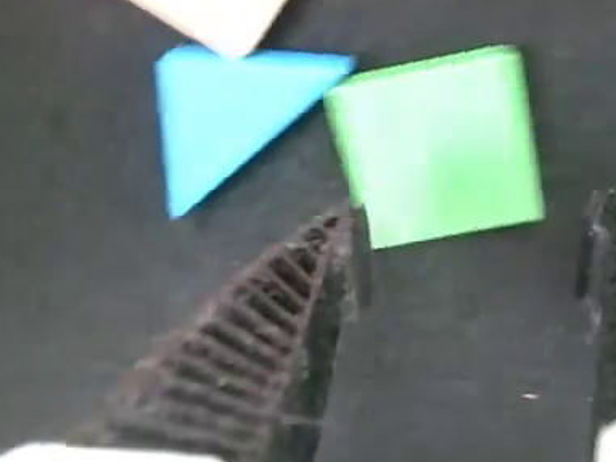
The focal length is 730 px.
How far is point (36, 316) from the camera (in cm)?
15.8
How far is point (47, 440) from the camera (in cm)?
17.0
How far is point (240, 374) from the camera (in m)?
0.09
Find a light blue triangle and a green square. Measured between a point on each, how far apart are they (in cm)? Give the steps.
Light blue triangle: at (225, 119), depth ≈ 13.7 cm
Green square: at (435, 144), depth ≈ 14.1 cm
Offset in the image plane ≈ 4.0 cm
Depth offset = 14.1 − 13.7 = 0.4 cm
Straight-line distance = √(offset in the image plane² + depth offset²) = √(4.0² + 0.4²) = 4.0 cm
